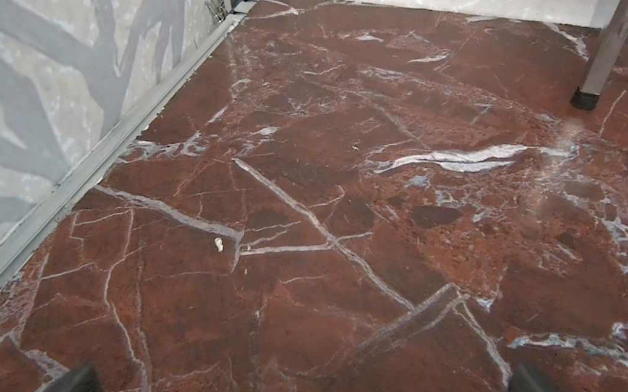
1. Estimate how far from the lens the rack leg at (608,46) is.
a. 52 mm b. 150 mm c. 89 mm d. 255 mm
d
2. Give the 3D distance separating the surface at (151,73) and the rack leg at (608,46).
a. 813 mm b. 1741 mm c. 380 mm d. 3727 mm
c
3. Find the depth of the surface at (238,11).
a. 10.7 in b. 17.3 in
b
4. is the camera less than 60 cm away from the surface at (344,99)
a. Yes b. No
a
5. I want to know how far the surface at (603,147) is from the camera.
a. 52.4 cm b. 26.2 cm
b
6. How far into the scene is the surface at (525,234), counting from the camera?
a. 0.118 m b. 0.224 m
b
